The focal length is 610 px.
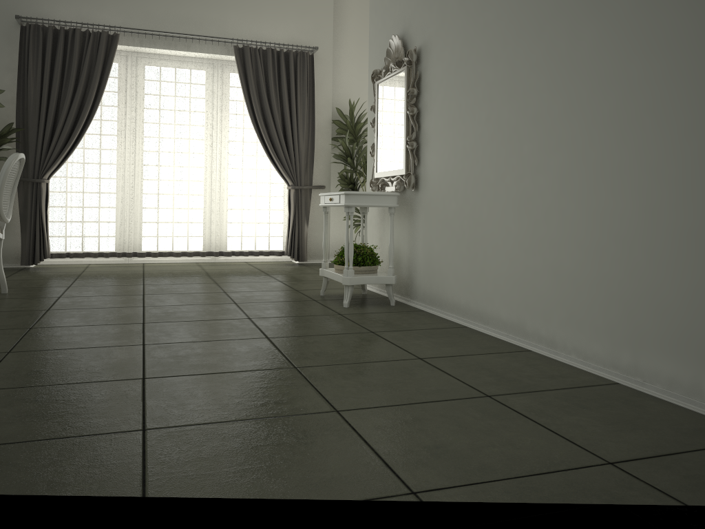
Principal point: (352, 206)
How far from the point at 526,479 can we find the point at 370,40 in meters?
4.32

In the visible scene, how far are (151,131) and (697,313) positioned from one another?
6.08 meters

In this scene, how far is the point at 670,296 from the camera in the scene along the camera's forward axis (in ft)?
7.35

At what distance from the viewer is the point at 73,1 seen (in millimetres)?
6741

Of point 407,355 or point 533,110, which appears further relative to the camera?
point 533,110

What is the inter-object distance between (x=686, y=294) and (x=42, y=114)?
6.27 m

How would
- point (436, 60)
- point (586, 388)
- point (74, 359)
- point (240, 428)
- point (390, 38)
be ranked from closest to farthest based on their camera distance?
point (240, 428)
point (586, 388)
point (74, 359)
point (436, 60)
point (390, 38)

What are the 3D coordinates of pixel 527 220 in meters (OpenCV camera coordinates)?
(0.89, 0.07, 3.09)

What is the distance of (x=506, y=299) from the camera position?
3.25 meters

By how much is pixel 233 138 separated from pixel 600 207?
209 inches

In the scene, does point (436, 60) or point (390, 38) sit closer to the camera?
point (436, 60)

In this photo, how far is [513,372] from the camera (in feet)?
8.42

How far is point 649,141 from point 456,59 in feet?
5.53

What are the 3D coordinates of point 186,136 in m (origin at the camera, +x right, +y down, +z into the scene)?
(-1.94, -0.83, 7.12)

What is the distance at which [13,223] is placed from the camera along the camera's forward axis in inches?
258

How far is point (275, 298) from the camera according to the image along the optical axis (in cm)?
457

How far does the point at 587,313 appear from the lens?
8.71 feet

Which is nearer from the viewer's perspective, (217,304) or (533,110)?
(533,110)

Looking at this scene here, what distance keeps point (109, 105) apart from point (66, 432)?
5.63 metres

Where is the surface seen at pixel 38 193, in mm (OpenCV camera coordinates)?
(-3268, -136, 6321)

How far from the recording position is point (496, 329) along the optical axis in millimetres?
3332

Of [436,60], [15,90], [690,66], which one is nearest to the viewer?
[690,66]

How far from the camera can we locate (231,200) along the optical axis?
720 cm
